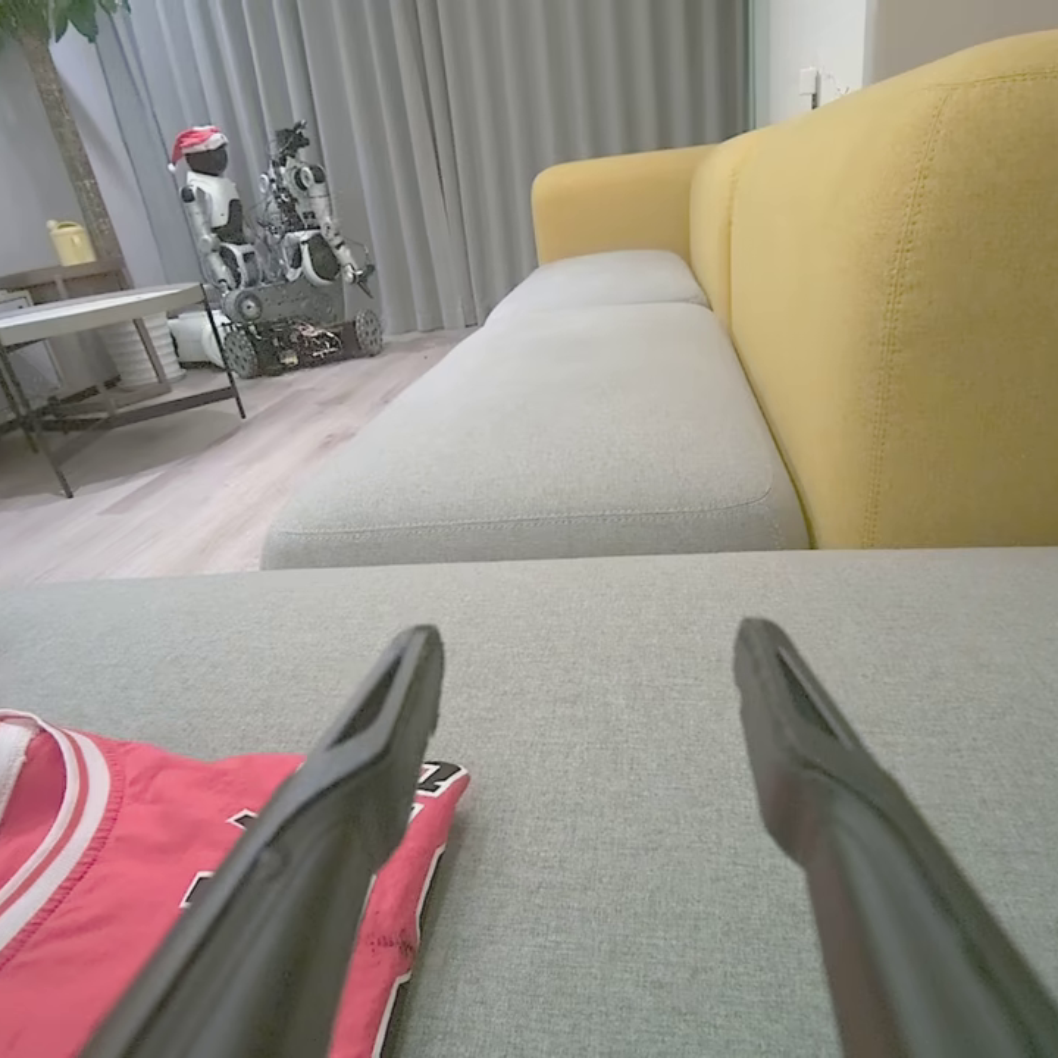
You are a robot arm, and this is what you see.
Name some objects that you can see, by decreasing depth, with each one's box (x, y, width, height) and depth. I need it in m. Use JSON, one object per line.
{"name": "gray curtain", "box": [103, 0, 645, 332], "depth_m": 3.413}
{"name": "humanoid robot", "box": [170, 122, 211, 254], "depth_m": 3.347}
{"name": "yellow container", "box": [47, 220, 49, 46], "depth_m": 2.773}

